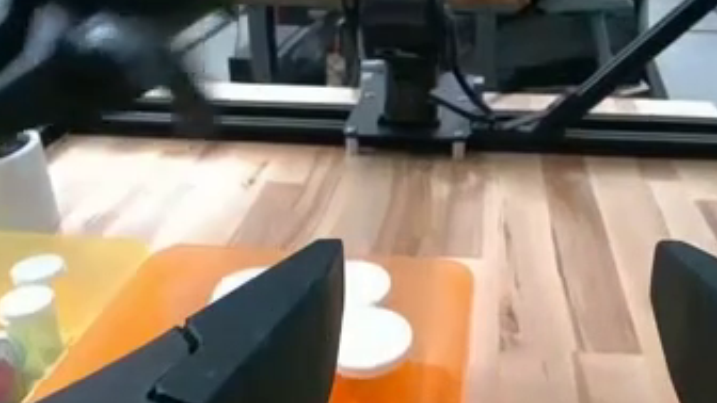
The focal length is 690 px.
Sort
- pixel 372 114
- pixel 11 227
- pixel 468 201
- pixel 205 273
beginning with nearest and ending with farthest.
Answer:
pixel 205 273 → pixel 11 227 → pixel 468 201 → pixel 372 114

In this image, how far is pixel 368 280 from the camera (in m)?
0.39

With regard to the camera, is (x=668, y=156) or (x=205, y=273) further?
(x=668, y=156)

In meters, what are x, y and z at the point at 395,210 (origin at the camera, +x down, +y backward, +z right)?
(0.007, -0.604, 0.034)

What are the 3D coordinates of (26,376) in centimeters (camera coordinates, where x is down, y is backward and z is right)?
(9.3, -40.3, -17.6)

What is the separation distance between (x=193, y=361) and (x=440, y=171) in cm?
60.6

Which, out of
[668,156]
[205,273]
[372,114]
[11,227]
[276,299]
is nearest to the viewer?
[276,299]

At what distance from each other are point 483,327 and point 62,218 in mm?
367

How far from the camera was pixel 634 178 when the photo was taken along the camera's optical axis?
25.00 inches

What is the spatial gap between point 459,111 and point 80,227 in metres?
0.37

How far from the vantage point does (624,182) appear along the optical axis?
2.072ft

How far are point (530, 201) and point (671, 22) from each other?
0.737 feet

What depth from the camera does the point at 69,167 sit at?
0.70 m

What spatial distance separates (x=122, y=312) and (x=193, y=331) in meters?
0.33

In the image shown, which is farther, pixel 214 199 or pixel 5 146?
pixel 214 199

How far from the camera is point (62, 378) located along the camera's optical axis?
1.127 ft

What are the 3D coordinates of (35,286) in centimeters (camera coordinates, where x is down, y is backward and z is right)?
(4.5, -40.5, -17.4)

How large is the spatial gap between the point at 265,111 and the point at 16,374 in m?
0.44

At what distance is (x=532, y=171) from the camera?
659 mm

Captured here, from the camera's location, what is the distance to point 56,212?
604 millimetres

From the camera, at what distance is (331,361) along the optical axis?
0.328 feet

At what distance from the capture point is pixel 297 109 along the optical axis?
2.580 ft

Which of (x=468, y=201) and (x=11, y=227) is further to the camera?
(x=468, y=201)
